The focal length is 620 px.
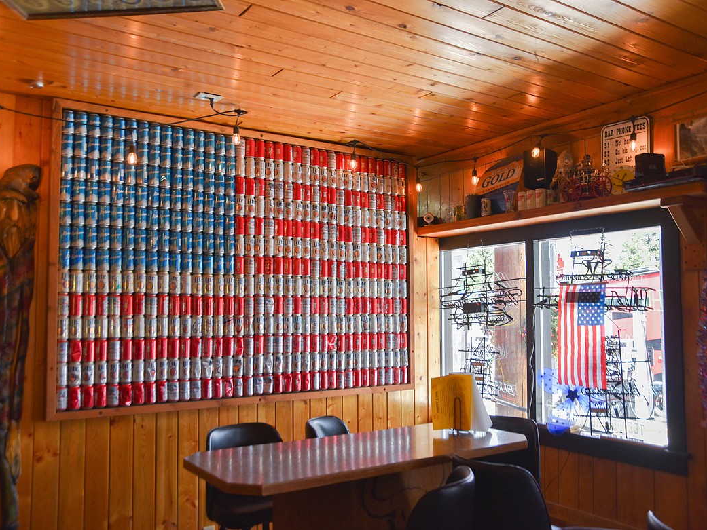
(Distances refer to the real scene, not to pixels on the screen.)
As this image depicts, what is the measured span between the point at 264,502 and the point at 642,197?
2587 mm

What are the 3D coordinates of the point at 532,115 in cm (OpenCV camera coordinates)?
(121, -100, 419)

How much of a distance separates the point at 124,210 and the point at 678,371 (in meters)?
3.44

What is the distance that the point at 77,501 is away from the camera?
147 inches

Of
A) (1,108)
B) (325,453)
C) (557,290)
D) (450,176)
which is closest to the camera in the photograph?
(325,453)

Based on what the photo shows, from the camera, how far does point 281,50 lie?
3109mm

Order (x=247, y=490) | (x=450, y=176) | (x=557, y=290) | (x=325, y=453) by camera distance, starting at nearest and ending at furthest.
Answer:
(x=247, y=490), (x=325, y=453), (x=557, y=290), (x=450, y=176)

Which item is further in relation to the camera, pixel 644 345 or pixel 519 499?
pixel 644 345

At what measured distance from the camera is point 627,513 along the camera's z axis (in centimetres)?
371

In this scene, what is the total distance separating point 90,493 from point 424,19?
129 inches

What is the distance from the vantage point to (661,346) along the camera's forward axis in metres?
3.63

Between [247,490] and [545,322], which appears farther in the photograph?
[545,322]

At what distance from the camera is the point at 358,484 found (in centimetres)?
272

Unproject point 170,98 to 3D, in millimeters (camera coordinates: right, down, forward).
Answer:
(-1114, -1019, 3814)

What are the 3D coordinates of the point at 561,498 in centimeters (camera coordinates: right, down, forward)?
(137, 154, 411)

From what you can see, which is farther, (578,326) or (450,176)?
(450,176)

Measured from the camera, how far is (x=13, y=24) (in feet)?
9.21

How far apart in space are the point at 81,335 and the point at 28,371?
0.34 metres

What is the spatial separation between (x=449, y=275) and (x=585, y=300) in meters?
1.43

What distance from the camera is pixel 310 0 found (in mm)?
2599

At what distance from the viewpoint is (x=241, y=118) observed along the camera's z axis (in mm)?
4238

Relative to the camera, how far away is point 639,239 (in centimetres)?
380

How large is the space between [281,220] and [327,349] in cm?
101
